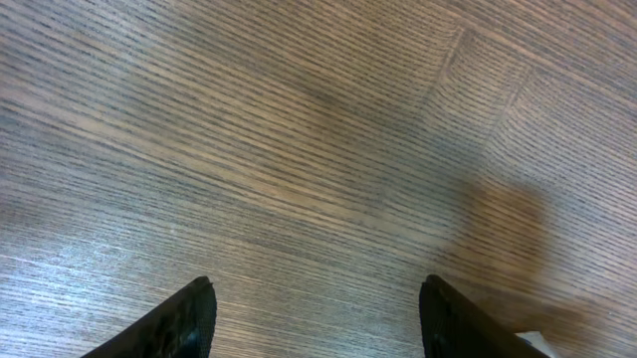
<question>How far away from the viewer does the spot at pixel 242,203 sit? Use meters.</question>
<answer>Around 0.139 m.</answer>
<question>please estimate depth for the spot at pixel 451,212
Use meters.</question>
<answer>About 0.156 m.</answer>
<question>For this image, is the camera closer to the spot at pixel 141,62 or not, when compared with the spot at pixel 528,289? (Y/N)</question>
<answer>Y.</answer>
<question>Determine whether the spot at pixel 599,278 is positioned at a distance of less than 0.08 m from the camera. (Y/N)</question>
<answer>N.</answer>
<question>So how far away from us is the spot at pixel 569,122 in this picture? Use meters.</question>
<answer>That's 0.152 m.</answer>
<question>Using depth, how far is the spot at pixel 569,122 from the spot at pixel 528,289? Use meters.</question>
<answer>Straight line: 0.091 m.</answer>
